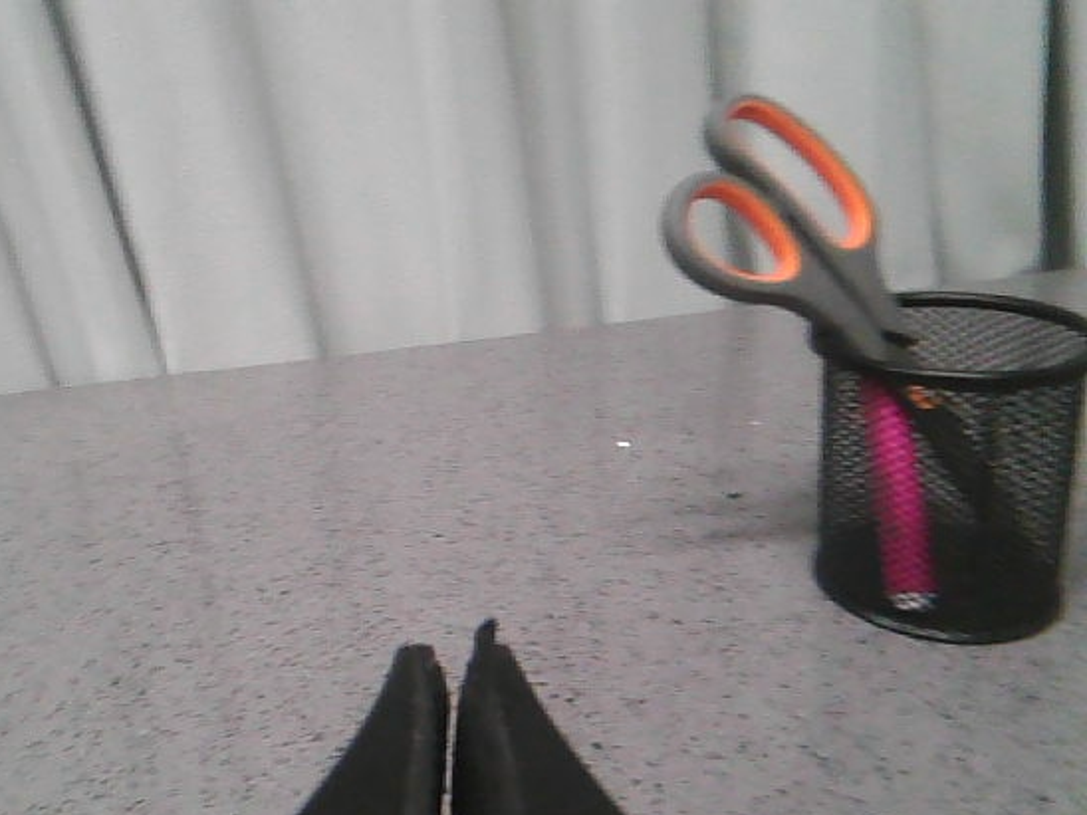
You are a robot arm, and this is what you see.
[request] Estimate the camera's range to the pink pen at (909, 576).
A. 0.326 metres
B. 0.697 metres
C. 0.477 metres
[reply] A.
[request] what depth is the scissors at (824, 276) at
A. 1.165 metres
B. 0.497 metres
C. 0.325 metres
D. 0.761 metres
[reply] C.
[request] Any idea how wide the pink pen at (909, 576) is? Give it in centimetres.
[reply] 1.6 centimetres
